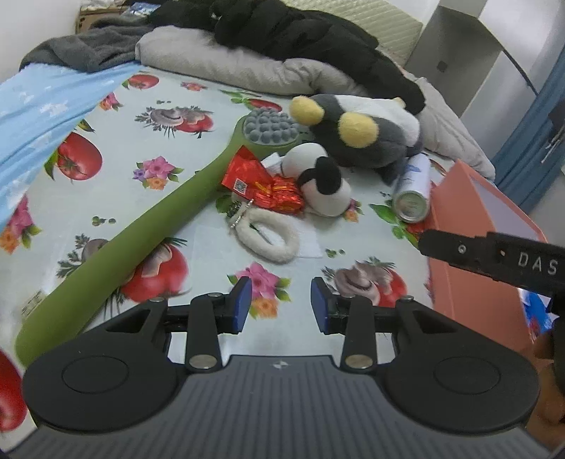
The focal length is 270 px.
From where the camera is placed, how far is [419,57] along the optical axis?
1.583 metres

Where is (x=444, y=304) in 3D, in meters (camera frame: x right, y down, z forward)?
(0.200, 0.101, 0.270)

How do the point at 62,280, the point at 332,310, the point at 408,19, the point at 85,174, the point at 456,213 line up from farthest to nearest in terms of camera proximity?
the point at 408,19
the point at 456,213
the point at 85,174
the point at 62,280
the point at 332,310

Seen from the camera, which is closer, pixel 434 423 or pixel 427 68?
pixel 434 423

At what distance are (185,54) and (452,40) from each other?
2.169m

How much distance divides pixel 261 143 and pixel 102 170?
7.98 inches

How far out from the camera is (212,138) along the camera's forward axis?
0.362 m

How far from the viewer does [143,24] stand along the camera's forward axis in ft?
1.941

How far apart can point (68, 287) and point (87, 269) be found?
0.022 metres

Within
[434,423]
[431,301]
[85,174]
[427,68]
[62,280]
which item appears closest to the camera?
[434,423]

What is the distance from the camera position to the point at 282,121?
0.358 metres

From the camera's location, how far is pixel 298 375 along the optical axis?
0.178ft

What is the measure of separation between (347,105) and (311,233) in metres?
0.236

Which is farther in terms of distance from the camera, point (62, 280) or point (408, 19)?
point (408, 19)

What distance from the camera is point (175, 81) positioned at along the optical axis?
432 mm

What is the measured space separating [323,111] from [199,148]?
198 mm

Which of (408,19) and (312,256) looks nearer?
(312,256)

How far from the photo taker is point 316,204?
0.297 m

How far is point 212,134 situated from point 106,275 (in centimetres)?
26.7

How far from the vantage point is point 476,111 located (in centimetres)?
148.2

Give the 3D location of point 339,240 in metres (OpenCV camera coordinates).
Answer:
(0.068, 0.022, 0.312)

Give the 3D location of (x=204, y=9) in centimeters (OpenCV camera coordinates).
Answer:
(-20.9, -57.8, 51.8)

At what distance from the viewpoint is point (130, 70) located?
0.436 metres
